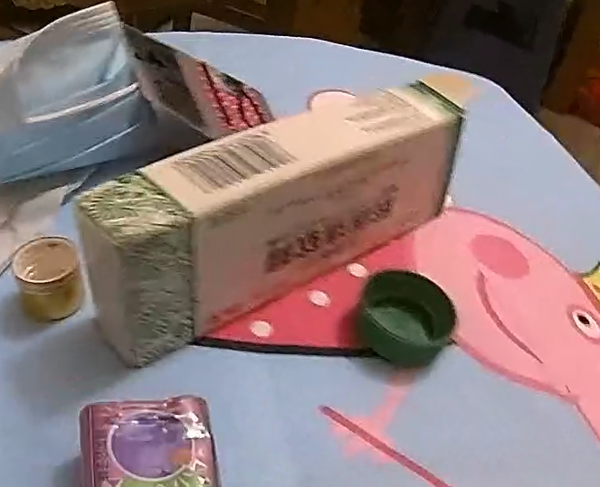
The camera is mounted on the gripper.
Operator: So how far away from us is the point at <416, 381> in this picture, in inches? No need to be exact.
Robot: 7 in
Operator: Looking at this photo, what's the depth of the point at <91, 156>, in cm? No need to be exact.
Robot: 20 cm
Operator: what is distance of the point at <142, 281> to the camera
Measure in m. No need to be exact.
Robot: 0.13 m
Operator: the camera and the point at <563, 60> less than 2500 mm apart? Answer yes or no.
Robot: yes
